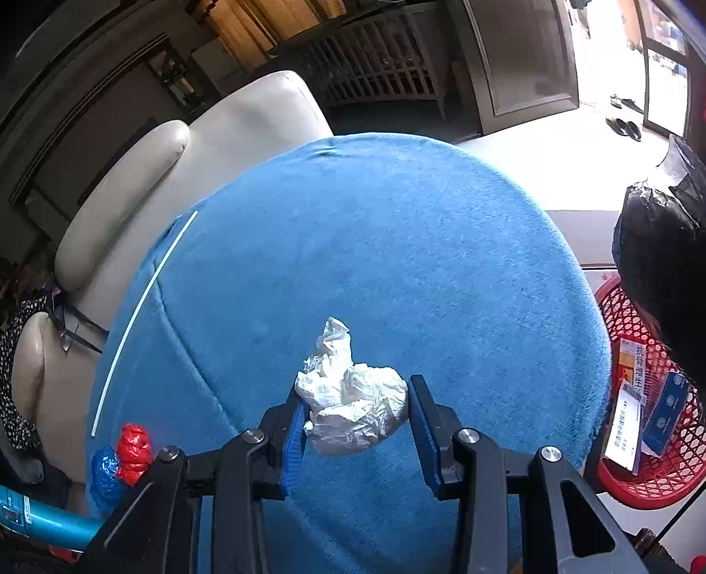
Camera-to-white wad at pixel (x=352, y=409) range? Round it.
Looks like 0.10 metres.
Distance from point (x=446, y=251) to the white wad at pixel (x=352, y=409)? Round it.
It comes to 0.19 metres.
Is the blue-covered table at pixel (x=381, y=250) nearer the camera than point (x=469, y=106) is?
yes
